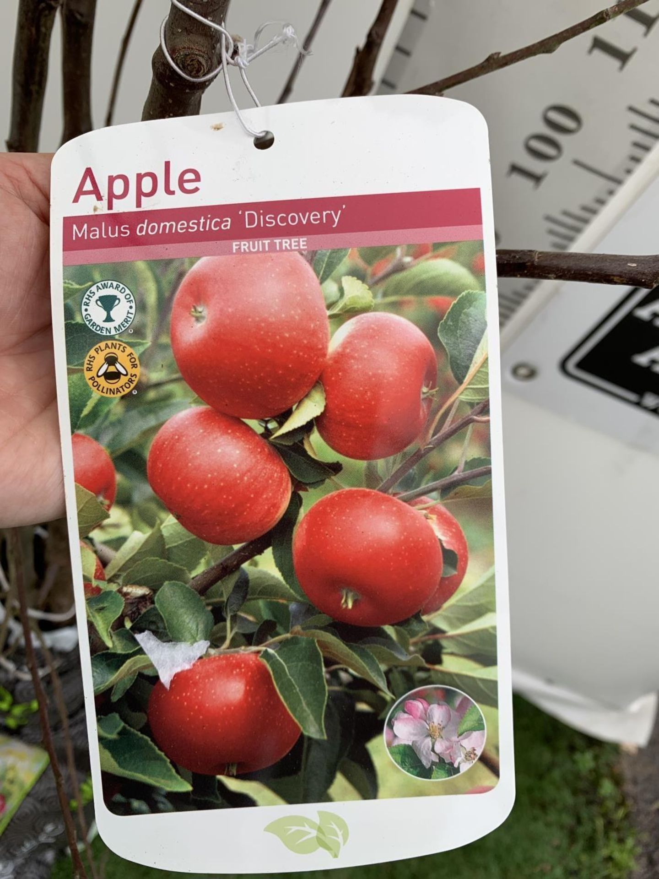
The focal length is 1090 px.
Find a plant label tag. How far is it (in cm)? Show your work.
Position in the image: (284, 481)
Edge pixels: (268, 111), (299, 866)
Apparent size = sqrt((299 - 268)^2 + (866 - 111)^2) = 756 px
Actual size: about 17.0 cm
Distance = focal length * actual size / apparent size = 1090 * 17.0 / 756 = 24.5 cm
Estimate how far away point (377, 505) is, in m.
0.243
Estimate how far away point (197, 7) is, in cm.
22.7
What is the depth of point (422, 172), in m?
0.238
